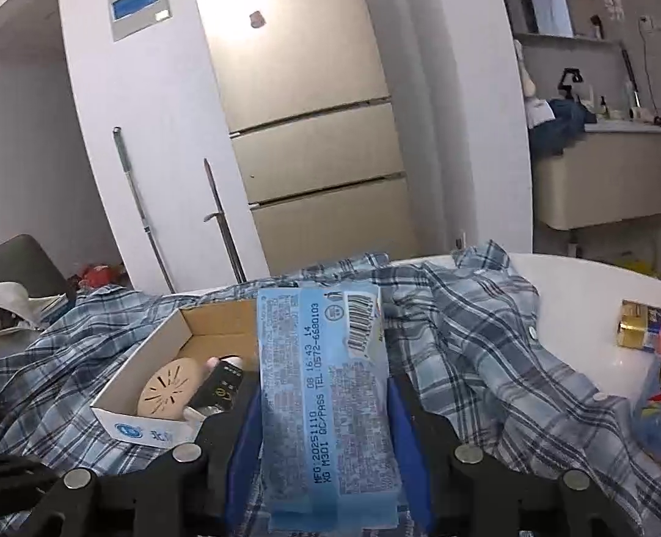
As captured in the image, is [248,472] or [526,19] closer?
[248,472]

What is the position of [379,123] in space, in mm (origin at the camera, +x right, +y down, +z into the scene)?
(155, -455, 1109)

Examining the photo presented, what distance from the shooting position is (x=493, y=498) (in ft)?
0.192

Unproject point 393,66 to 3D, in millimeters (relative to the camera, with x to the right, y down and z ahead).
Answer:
(288, -914, 1506)

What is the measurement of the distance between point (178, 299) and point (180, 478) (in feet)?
1.672

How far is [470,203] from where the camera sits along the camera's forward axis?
134.8 cm

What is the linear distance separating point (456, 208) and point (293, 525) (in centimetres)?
160.0

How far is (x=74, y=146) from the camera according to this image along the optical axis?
2824 millimetres

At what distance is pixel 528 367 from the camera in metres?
0.229

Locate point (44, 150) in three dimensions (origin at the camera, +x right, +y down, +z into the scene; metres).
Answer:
(-2.472, -1.064, 2.448)

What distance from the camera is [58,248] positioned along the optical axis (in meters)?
2.579

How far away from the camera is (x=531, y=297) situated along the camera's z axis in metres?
0.332

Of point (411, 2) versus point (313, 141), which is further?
point (411, 2)

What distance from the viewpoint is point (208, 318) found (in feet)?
1.384

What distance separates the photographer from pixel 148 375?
34.9 centimetres

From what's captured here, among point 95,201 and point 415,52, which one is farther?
point 95,201

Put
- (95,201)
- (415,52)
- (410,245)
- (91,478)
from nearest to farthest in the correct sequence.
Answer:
(91,478)
(410,245)
(415,52)
(95,201)

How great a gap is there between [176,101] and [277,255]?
94.6cm

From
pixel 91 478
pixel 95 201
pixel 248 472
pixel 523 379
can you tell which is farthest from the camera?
pixel 95 201

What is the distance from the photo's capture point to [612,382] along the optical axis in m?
0.230

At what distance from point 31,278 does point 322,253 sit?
3.250ft

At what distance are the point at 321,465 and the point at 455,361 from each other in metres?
0.219

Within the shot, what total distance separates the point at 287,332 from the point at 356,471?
0.047 metres
